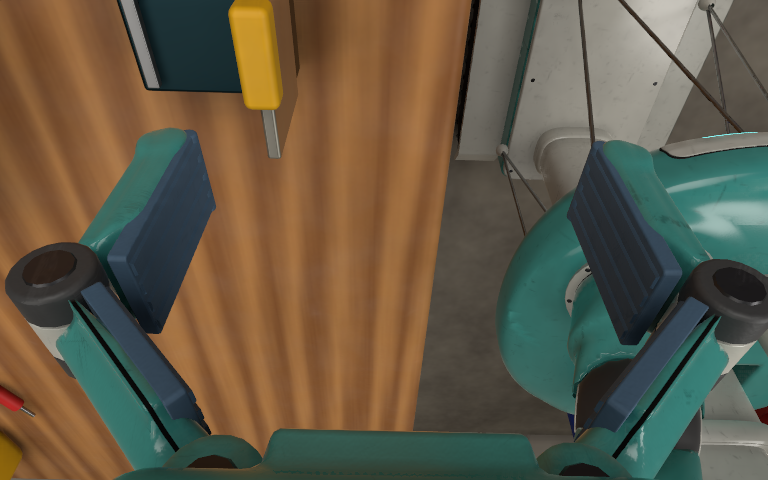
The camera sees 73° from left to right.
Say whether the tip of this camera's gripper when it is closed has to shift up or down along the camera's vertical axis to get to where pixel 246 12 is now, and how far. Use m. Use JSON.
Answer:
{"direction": "up", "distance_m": 0.081}

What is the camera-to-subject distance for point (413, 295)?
56.2 centimetres

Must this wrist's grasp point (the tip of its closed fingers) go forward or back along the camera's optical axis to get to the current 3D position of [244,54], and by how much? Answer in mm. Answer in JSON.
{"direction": "forward", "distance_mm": 101}

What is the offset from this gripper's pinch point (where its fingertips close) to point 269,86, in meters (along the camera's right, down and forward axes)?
(-0.057, -0.056, 0.112)

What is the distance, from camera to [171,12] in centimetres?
31.1

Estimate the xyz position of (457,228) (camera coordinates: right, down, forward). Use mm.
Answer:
(238, -37, 1674)

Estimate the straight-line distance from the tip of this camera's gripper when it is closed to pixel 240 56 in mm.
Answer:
139

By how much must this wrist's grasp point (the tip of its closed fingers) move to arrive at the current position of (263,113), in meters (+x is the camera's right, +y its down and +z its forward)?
(-0.066, -0.049, 0.138)

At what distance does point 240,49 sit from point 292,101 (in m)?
0.091

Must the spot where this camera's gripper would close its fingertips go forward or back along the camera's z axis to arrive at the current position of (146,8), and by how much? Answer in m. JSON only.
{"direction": "forward", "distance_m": 0.175}

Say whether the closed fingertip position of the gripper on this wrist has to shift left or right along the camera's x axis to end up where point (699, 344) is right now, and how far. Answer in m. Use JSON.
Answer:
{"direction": "right", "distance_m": 0.049}

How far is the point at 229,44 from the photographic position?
1.065ft

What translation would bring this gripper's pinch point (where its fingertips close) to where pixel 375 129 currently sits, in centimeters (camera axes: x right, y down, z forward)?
(-0.9, -7.2, 28.3)

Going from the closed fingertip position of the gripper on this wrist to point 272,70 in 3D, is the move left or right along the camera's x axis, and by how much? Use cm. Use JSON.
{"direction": "left", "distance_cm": 5.5}

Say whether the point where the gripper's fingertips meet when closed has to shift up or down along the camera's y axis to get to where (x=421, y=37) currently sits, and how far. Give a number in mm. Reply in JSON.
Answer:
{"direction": "up", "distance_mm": 125}

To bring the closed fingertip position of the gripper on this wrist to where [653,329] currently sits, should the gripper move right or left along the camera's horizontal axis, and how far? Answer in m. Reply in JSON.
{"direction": "right", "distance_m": 0.056}

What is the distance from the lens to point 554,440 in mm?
2651

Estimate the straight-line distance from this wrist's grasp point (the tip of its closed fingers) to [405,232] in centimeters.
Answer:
36.2

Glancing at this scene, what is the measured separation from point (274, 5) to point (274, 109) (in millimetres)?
56
